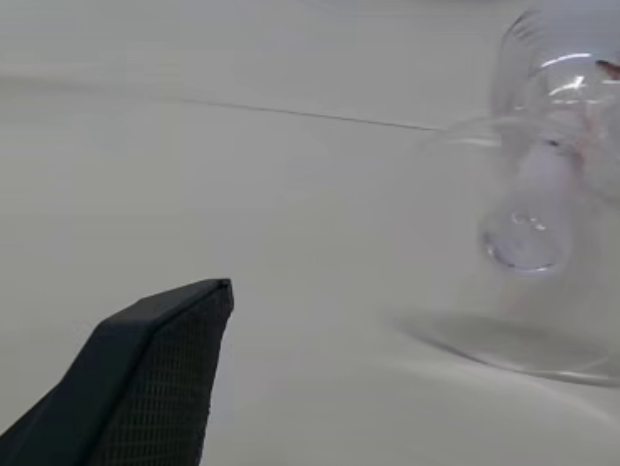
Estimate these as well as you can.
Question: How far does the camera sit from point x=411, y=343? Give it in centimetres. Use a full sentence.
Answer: Along the camera's viewing axis, point x=411, y=343 is 17.8 centimeters out.

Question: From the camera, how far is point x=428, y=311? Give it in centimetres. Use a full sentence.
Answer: The estimated depth of point x=428, y=311 from the camera is 18.8 centimeters.

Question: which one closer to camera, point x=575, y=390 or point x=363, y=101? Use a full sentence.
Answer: Of point x=575, y=390 and point x=363, y=101, the lower depth value goes to point x=575, y=390.

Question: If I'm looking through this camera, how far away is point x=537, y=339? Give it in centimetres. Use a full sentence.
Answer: The distance between the lens and point x=537, y=339 is 17.4 centimeters.

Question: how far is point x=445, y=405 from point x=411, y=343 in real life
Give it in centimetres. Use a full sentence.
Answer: A straight line from point x=411, y=343 to point x=445, y=405 would be 2.4 centimeters long.

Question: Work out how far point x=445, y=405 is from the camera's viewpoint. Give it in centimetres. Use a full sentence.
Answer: Point x=445, y=405 lies at roughly 15.7 centimeters from the camera.

